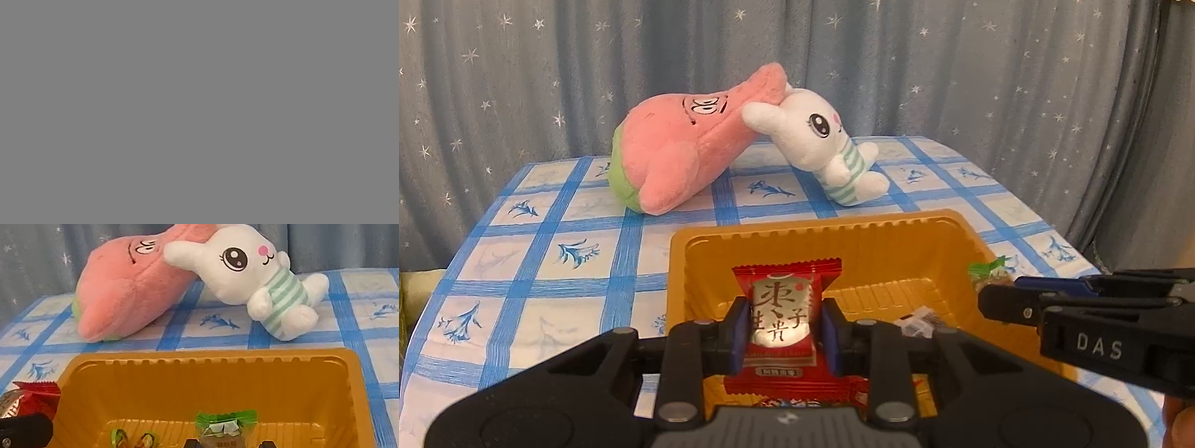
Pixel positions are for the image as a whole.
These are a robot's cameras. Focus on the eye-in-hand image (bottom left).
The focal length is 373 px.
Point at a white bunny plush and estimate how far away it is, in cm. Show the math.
Pixel: (249, 276)
Edge pixels: (202, 243), (317, 320)
Size in the image = √((317 - 202)² + (320 - 243)²) = 138 px
Real size ≈ 15.6 cm
Depth = focal length · real size / size in the image = 373 · 15.6 / 138 = 42.2 cm
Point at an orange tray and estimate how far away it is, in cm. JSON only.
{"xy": [360, 395], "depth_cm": 26.1}
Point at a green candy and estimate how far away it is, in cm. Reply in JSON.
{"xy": [226, 444], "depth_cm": 14.7}
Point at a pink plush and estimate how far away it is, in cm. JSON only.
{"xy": [130, 286], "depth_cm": 44.4}
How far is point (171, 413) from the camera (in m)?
0.351
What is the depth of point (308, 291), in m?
0.448
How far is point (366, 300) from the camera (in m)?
0.515
